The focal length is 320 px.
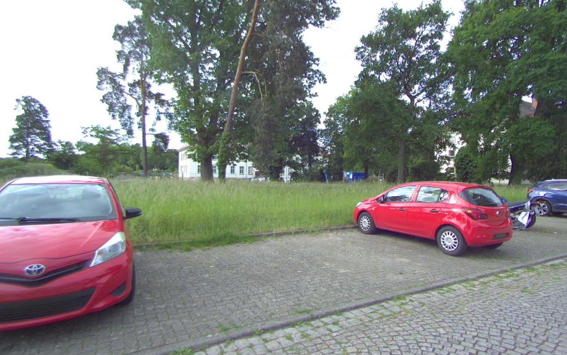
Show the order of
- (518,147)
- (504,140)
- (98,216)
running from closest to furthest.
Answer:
(98,216) → (504,140) → (518,147)

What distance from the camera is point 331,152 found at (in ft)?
175

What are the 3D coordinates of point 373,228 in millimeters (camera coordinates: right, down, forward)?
(2570, 1414, 9127)

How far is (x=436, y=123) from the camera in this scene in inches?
1032

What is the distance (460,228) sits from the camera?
20.9 ft

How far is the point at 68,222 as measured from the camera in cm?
362

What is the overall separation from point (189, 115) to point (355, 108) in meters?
16.1

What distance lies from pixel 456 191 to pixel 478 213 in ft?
1.94

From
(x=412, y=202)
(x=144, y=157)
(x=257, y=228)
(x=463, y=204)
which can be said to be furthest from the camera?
(x=144, y=157)

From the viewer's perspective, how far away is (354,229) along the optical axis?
8.91 m

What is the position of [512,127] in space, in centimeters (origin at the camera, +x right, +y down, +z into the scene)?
(2183, -454, 2975)

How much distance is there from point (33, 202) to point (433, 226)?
7397mm

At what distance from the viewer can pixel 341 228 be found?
9.10 m

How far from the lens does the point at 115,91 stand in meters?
43.4

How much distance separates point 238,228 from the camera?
26.0 feet

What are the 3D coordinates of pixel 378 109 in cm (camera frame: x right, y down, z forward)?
(914, -621, 3040)

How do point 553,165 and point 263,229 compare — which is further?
point 553,165

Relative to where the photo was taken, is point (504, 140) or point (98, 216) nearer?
point (98, 216)

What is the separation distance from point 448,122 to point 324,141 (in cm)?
2840

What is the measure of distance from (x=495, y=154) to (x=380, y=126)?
41.1 feet

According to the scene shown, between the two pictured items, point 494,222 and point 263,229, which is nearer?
point 494,222

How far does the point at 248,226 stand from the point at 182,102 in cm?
2265

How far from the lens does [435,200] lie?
6.92 m
